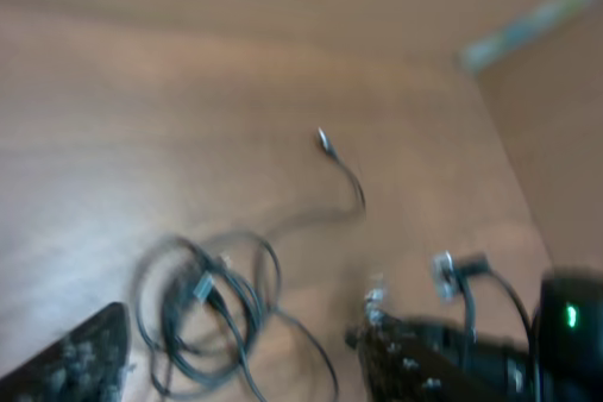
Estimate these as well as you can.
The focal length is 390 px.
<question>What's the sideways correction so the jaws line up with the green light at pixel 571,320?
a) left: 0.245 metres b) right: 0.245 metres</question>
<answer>b)</answer>
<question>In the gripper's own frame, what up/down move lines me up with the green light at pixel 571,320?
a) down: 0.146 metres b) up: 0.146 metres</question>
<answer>a)</answer>
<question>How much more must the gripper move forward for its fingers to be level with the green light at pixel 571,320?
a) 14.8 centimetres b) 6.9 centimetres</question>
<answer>a)</answer>
